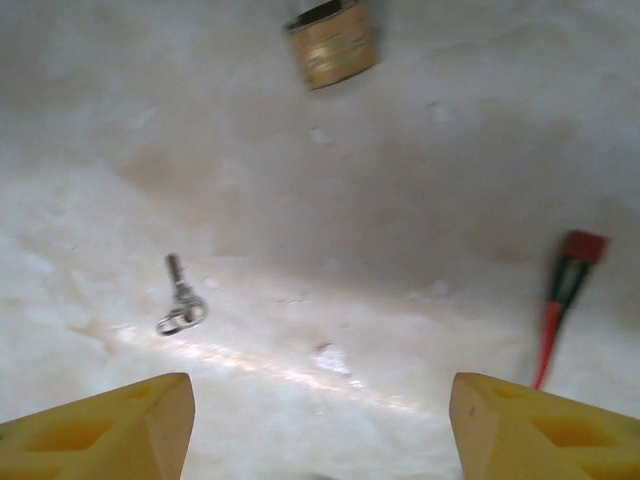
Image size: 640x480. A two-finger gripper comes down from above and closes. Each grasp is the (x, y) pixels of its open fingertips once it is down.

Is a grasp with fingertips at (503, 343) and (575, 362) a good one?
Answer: Yes

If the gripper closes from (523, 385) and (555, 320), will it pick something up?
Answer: No

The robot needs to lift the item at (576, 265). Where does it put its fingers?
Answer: [[525, 306], [584, 319]]

